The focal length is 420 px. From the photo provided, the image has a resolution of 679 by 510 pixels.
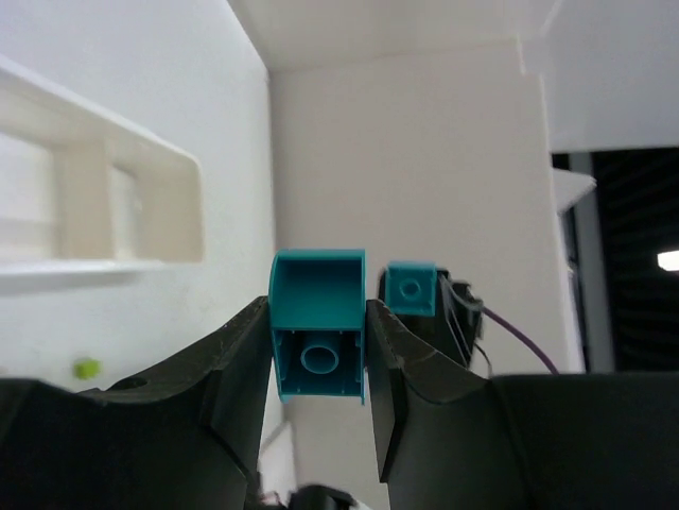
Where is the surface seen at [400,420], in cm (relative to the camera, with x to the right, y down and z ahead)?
(1.0, 2.7, 7.1)

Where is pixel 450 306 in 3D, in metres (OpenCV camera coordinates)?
(0.080, 0.034, 0.307)

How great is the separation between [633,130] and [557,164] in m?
2.908

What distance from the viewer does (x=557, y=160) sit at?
12.628 feet

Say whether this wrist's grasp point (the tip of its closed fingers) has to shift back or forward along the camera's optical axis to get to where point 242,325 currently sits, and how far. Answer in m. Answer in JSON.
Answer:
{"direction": "back", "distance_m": 0.037}

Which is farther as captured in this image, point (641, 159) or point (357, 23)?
point (641, 159)

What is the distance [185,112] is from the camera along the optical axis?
0.473 metres

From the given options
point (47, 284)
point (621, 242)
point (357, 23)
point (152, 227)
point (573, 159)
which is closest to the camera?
point (47, 284)

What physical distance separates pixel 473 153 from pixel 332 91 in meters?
0.313

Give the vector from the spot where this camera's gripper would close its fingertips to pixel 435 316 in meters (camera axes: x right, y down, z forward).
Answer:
(0.070, 0.021, 0.134)

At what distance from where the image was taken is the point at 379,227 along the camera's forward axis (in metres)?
0.822

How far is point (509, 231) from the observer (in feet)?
2.614

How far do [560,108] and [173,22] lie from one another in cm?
98.4

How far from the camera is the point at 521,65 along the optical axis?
811 millimetres

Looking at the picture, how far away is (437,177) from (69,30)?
25.29 inches

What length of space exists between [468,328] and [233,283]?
0.356 meters

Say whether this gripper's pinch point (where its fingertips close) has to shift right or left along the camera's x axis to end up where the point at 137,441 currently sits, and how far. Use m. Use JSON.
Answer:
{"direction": "left", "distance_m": 0.019}

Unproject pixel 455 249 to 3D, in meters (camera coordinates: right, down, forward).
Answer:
(0.221, -0.023, 0.804)

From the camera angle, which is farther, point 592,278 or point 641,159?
point 592,278

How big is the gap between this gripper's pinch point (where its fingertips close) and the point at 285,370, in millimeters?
28

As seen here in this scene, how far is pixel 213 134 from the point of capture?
0.545 metres

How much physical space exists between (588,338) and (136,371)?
430.7 centimetres

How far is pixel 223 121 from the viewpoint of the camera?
0.580 m

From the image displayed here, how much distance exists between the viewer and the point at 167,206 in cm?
37.2

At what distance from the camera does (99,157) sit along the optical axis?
27.8 centimetres

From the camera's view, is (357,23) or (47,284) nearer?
(47,284)

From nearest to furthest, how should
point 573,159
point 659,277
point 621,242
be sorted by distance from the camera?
1. point 659,277
2. point 621,242
3. point 573,159
